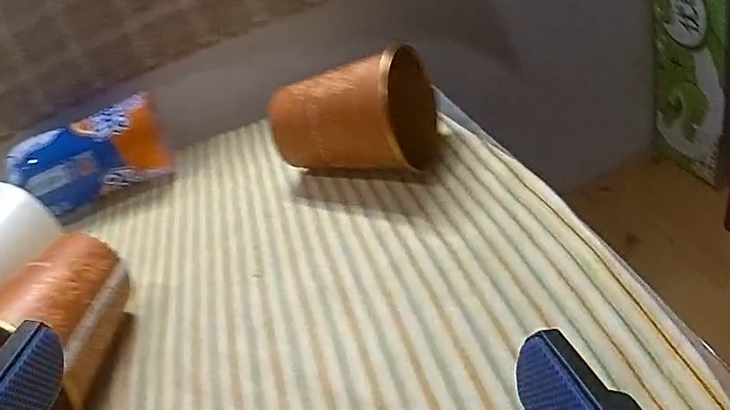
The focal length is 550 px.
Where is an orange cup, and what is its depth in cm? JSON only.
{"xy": [362, 115], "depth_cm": 28.6}
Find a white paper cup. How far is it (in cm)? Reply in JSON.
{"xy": [1, 228], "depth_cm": 29.1}
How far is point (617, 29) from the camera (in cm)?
52.0
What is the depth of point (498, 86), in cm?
51.8
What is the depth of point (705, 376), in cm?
14.1
